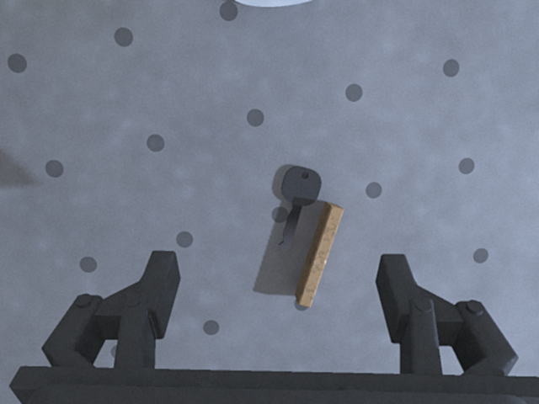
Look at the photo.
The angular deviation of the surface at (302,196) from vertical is 90 degrees.
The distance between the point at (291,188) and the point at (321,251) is 0.038 metres.
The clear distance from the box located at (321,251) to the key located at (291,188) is 0.006 metres.
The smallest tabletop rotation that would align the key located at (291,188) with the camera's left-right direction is 75 degrees.
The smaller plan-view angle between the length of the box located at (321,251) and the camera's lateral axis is 73 degrees.
